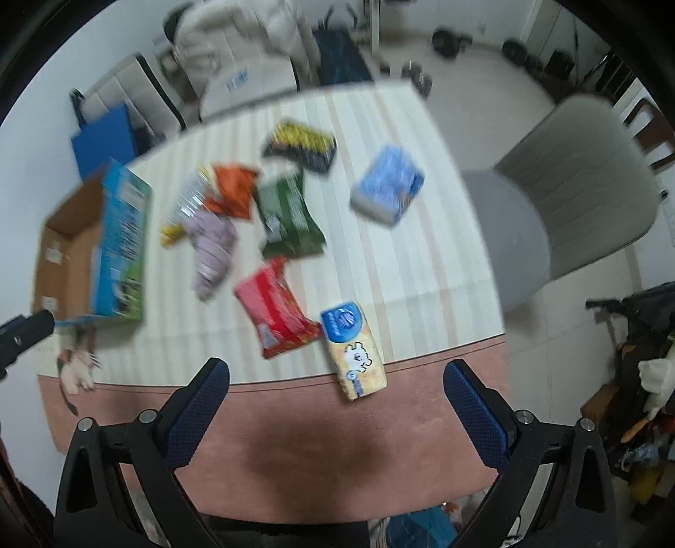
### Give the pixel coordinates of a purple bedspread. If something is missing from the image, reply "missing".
missing

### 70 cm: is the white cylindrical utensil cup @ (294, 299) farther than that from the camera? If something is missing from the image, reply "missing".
missing

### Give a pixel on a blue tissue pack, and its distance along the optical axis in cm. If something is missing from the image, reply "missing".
(388, 186), 29.7 cm

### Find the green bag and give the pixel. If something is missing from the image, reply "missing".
(287, 219)

